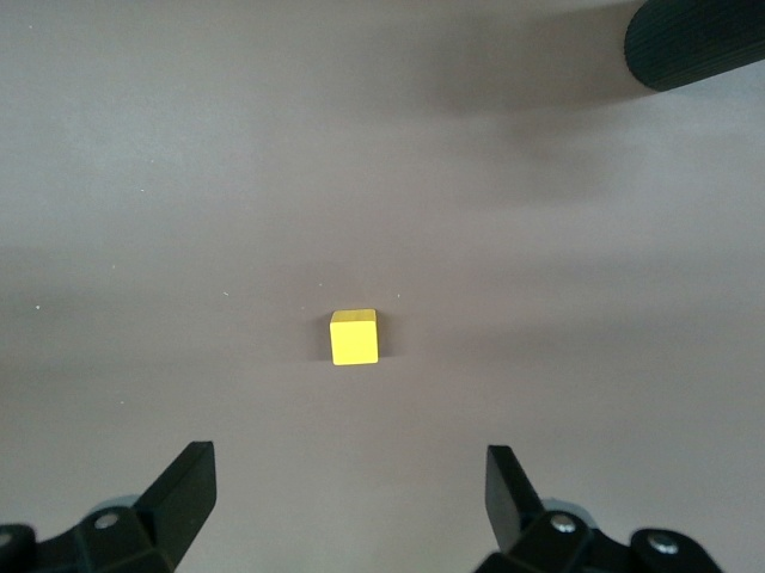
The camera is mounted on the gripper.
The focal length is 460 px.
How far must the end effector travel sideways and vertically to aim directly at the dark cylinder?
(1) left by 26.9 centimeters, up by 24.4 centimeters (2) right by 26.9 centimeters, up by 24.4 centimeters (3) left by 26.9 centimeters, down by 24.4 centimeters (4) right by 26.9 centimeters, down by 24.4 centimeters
(2) right by 26.9 centimeters, up by 24.4 centimeters
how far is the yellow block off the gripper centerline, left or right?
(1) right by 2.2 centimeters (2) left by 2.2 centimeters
(2) left by 2.2 centimeters
